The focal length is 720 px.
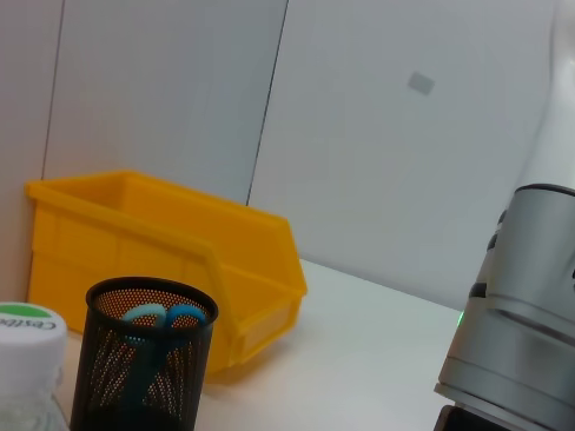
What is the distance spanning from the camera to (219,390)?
57.6 centimetres

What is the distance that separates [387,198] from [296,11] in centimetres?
26.8

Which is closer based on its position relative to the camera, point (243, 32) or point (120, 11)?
point (120, 11)

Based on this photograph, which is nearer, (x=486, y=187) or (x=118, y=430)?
(x=118, y=430)

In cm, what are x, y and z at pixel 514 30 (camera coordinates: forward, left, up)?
(83.5, -26.3, 21.6)

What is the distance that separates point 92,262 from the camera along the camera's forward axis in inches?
23.38

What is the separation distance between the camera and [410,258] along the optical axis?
924 millimetres

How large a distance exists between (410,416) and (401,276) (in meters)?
0.347

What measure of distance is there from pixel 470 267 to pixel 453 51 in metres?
0.268

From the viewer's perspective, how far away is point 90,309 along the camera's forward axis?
43.3 centimetres

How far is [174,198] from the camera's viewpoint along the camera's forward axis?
2.281 ft

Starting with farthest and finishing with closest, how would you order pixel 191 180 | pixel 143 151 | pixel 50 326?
pixel 191 180 → pixel 143 151 → pixel 50 326

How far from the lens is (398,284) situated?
934mm

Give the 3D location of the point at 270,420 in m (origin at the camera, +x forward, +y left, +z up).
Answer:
(0.547, 0.013, -0.157)

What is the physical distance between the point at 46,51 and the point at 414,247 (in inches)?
20.46

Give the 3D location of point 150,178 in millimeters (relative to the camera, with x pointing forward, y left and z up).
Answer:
(707, 135, 36)

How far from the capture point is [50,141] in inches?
24.22

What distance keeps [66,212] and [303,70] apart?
44.1 cm

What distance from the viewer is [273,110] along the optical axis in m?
0.961

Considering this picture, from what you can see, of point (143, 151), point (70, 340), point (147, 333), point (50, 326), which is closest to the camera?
point (50, 326)

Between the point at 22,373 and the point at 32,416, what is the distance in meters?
0.017

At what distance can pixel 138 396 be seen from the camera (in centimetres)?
43.6
